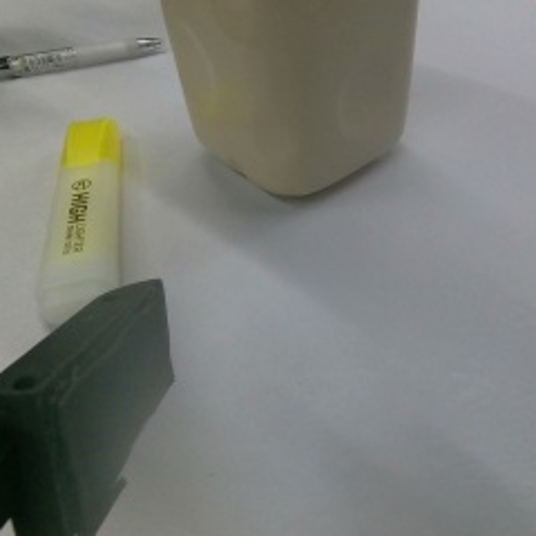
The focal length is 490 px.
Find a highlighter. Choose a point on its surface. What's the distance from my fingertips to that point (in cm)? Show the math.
Where the fingertips would meet: pixel (376, 304), depth ~ 11.2 cm
Highlighter: pixel (81, 249), depth ~ 16.6 cm
Forward = object depth - fingertip depth = 16.6 - 11.2 = 5.4 cm
Right of the fingertips ~ -9.7 cm
Down from the fingertips ~ -1.5 cm
Distance = sqrt(forward**2 + right**2 + down**2) = sqrt(5.4**2 + (-9.7)**2 + (-1.5)**2) = 11.2 cm
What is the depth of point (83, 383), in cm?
6.6
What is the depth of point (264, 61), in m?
0.157
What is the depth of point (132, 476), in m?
0.128
